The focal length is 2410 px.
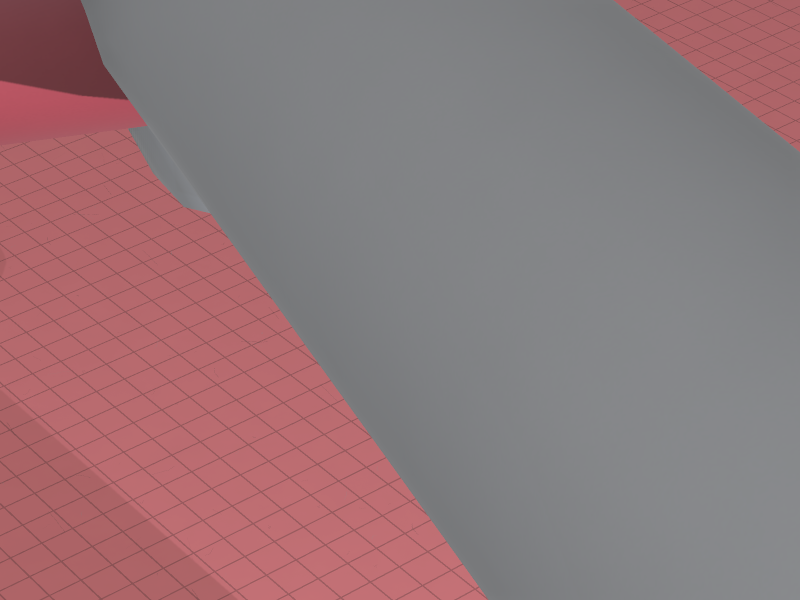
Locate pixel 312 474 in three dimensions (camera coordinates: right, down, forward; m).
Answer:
(-0.101, 0.201, 2.777)

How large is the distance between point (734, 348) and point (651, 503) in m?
0.024

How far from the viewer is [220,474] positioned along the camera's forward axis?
2778 mm

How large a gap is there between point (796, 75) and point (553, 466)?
10.811 ft

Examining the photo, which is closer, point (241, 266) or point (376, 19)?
point (376, 19)

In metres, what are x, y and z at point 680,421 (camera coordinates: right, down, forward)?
(0.036, 0.016, 0.312)

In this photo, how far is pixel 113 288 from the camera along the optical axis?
309.9 cm

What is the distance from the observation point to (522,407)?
337mm

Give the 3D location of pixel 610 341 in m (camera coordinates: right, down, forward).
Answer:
(0.029, 0.006, 0.328)

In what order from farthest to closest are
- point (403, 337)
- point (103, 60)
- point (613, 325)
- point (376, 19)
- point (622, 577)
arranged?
point (103, 60)
point (376, 19)
point (403, 337)
point (613, 325)
point (622, 577)

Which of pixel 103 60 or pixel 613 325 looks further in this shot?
pixel 103 60

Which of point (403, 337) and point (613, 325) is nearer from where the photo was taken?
point (613, 325)

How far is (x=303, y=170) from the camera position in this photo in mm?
406

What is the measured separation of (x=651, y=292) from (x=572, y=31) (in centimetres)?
7.8

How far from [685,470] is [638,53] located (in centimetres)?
10.7

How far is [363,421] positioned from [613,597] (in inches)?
3.92

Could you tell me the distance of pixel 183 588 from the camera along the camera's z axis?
2613 millimetres

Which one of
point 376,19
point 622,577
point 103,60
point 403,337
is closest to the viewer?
point 622,577

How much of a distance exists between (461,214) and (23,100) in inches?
7.68

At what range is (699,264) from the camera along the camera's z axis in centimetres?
33.1

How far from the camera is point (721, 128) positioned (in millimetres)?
369

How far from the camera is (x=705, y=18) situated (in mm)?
3706

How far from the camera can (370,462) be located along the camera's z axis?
110.03 inches
